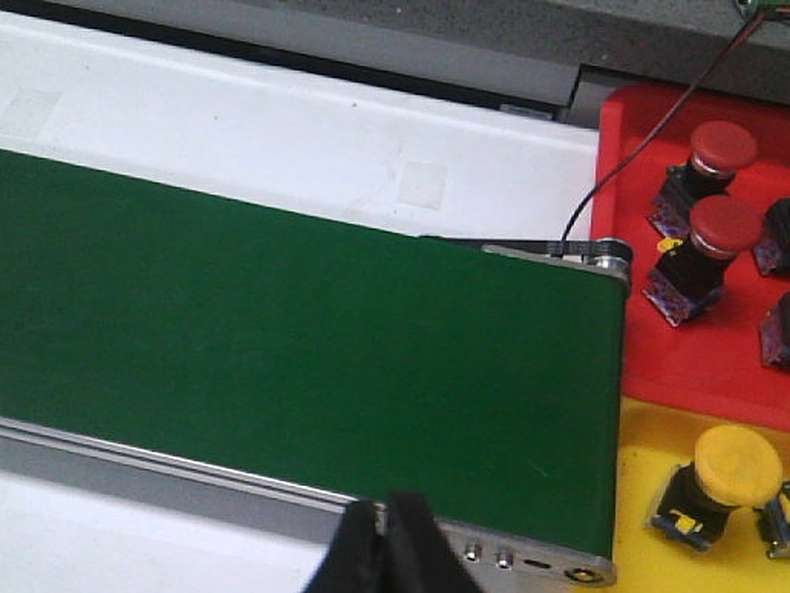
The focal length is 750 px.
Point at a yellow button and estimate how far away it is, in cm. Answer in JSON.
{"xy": [737, 463], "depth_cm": 32.8}
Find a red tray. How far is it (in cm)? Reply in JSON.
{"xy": [701, 366], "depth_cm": 44.4}
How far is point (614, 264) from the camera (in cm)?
39.5
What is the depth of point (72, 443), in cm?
33.4
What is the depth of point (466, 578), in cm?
8.7
